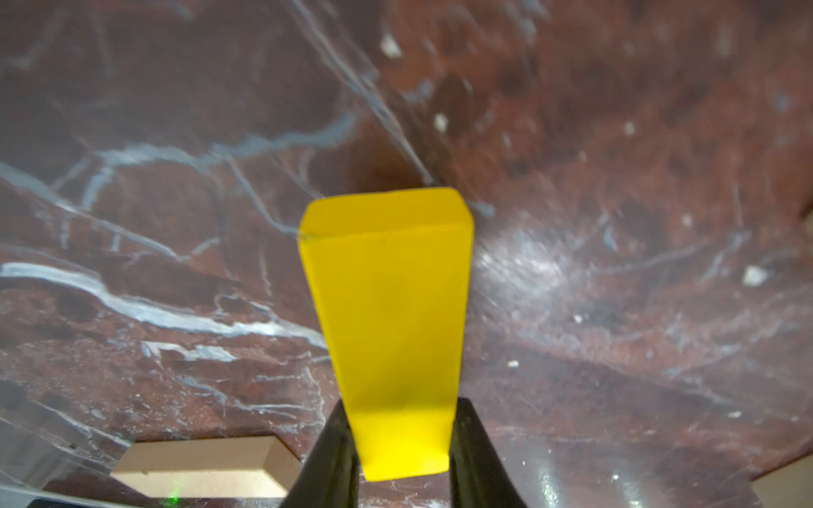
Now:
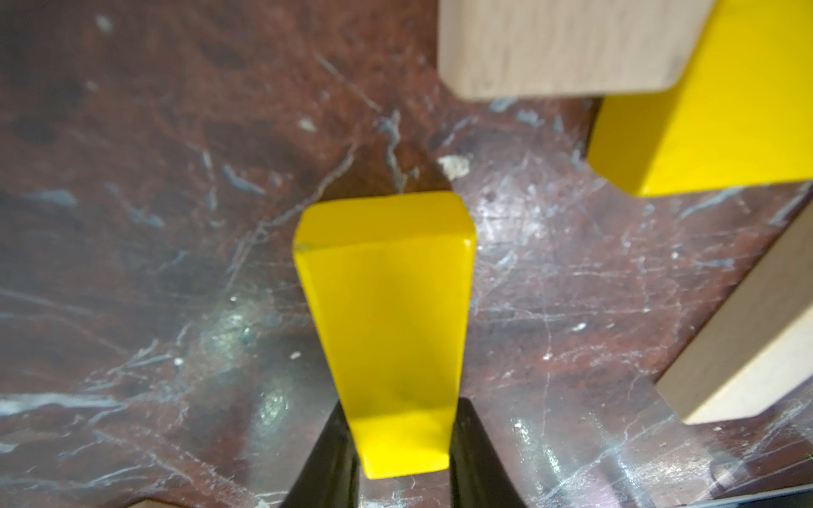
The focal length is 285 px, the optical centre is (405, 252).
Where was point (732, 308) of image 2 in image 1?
out of view
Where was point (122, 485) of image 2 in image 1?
[270, 417]
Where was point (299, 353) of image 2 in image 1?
[517, 363]
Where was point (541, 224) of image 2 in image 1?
[774, 332]
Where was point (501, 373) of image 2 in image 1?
[643, 429]
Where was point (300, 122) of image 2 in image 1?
[682, 218]
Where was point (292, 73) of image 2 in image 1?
[708, 190]
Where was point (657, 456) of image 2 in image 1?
out of view
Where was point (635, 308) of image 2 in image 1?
[787, 415]
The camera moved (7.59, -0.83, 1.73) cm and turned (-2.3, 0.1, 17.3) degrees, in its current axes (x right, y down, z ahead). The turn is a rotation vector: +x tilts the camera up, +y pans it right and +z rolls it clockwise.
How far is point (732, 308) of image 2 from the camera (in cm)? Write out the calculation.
In image 1: out of view, so can't triangulate
Depth by eye ~ 8.4 cm
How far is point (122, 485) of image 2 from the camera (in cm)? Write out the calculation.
In image 1: (270, 417)
Lens distortion: small, but non-square pixels can throw off triangulation
Depth by eye ~ 11.5 cm
